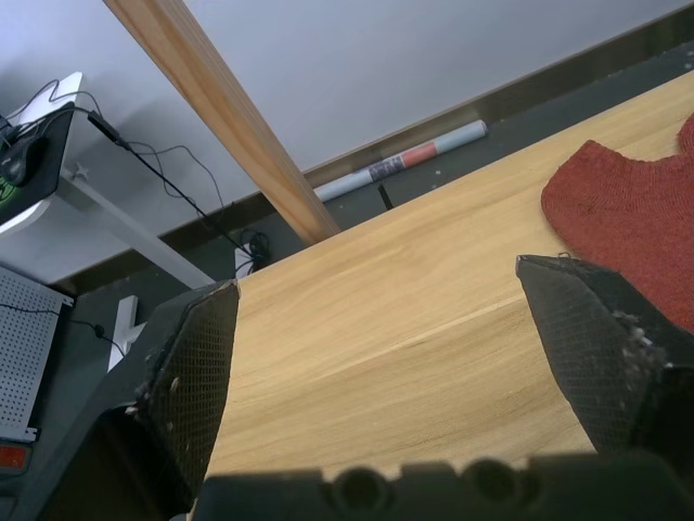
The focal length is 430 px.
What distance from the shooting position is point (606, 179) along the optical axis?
261mm

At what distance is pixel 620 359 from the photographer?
0.221 feet

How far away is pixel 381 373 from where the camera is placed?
0.257 m

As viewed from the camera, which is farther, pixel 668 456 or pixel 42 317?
pixel 42 317

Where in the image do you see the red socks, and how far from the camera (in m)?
[628, 206], 0.248 m

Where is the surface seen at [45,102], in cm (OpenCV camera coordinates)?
(-60.9, -30.5, 84.0)

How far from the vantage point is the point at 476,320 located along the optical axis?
0.250m

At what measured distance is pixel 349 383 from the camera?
0.262m

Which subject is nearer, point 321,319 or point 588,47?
point 321,319

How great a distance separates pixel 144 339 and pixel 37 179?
794 millimetres

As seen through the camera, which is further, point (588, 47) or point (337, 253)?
point (588, 47)

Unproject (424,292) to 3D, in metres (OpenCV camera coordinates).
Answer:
(0.048, 0.023, 0.275)

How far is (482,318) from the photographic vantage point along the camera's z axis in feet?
0.819

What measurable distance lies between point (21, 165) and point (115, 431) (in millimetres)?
833

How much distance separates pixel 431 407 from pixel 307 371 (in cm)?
8.5

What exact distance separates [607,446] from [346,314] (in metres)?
0.222

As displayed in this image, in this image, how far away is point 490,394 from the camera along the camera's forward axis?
225mm

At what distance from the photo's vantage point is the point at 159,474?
0.072 metres
